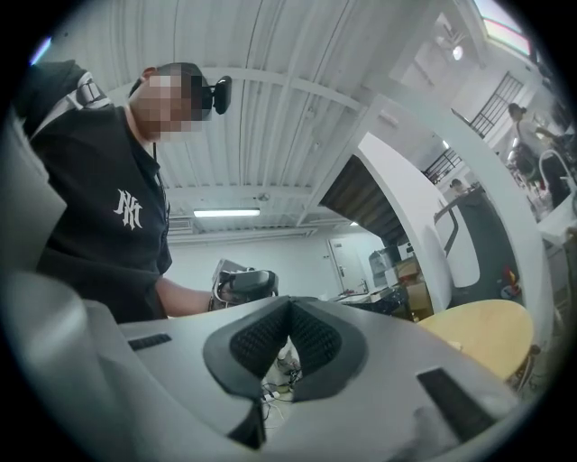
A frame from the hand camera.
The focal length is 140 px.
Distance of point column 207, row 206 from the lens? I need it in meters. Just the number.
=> 2.422
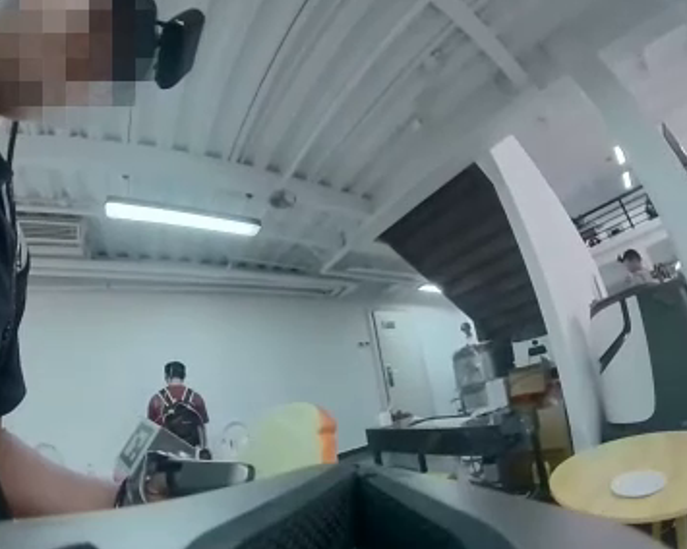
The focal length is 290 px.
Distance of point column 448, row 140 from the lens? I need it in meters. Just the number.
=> 2.015
